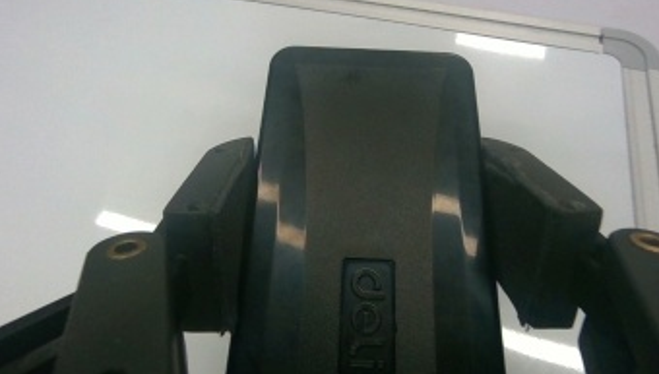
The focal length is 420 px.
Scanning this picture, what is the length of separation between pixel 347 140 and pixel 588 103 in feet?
0.505

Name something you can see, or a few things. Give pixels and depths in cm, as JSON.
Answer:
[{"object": "black eraser", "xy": [369, 223], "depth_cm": 8.3}]

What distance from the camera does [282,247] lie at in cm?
8.2

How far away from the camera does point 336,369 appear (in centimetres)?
7.2

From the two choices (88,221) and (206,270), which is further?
(88,221)

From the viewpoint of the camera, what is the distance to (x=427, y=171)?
8.8 centimetres

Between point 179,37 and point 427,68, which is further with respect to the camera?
point 179,37

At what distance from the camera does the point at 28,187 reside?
0.590ft

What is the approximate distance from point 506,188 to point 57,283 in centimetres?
16.0

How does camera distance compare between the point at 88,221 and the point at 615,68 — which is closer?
the point at 88,221

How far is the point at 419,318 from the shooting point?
2.97 inches

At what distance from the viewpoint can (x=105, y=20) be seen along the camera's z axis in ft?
0.761

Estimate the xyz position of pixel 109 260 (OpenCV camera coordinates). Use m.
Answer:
(-0.034, 0.011, 0.065)

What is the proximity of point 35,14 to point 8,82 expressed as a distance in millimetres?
52

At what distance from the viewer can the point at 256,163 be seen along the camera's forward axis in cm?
9.2

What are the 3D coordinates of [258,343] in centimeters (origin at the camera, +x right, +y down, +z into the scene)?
(-1.2, 2.7, 7.5)

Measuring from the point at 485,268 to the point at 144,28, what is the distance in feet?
0.729

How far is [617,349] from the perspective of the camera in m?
0.063
